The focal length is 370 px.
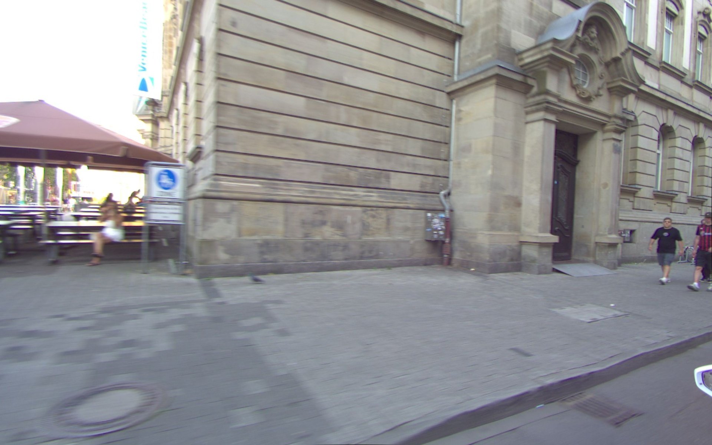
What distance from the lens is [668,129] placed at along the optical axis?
626 inches

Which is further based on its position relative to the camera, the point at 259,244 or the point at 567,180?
the point at 567,180

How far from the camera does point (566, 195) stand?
11.6m

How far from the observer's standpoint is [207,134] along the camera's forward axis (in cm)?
765

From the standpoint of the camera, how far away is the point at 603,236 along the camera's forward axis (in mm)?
11059

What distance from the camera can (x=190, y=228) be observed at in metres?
7.36

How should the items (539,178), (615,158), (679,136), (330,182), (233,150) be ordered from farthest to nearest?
(679,136)
(615,158)
(539,178)
(330,182)
(233,150)

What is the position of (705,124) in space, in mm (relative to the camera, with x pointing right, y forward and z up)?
(16889, 17763, 4701)

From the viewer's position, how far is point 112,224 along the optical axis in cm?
767

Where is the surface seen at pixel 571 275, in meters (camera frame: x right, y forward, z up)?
(5.51, 9.47, -1.25)

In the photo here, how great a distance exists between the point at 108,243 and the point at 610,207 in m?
13.6

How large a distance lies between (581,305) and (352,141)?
5.87 meters

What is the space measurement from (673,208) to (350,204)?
1631 cm

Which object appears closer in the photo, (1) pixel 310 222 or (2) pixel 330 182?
(1) pixel 310 222

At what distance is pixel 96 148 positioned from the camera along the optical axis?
696 cm

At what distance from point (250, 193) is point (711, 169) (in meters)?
24.6

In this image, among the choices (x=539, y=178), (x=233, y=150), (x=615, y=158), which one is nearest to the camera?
(x=233, y=150)

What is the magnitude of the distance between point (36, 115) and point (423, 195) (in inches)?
357

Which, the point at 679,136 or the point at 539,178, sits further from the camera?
the point at 679,136

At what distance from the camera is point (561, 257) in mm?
11580

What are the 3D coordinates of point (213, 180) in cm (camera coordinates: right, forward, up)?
(-290, 731, 87)

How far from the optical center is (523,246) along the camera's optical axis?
968 cm

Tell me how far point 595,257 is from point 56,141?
45.7ft
